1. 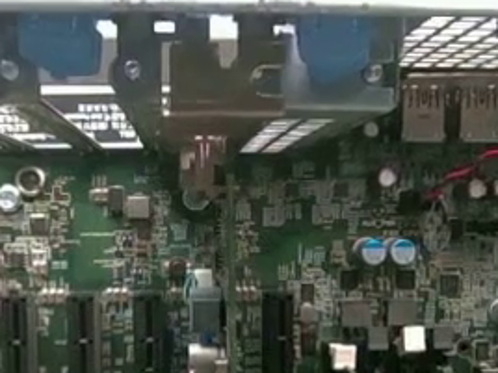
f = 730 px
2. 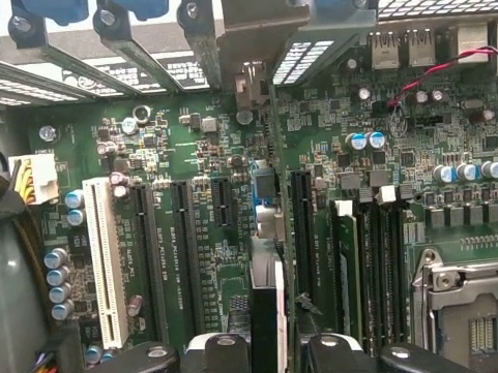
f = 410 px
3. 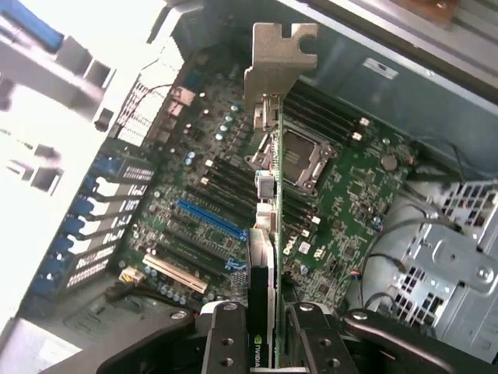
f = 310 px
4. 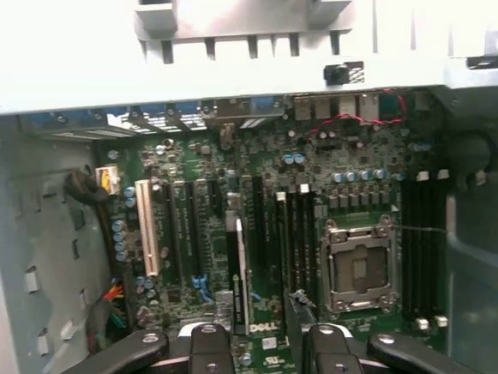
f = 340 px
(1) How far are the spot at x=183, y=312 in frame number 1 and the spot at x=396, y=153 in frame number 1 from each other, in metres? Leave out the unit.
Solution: 0.085
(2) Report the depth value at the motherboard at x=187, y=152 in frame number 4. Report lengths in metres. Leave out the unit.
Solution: 0.305
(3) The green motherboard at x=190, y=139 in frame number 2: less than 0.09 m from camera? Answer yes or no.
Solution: no
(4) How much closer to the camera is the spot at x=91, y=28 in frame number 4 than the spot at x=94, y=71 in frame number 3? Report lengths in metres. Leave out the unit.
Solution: 0.067
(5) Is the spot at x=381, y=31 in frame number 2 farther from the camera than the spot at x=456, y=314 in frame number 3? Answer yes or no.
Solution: no
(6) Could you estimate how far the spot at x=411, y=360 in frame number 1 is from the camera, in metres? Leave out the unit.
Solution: 0.229
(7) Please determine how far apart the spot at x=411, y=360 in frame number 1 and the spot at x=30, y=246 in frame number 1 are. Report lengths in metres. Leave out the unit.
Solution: 0.126
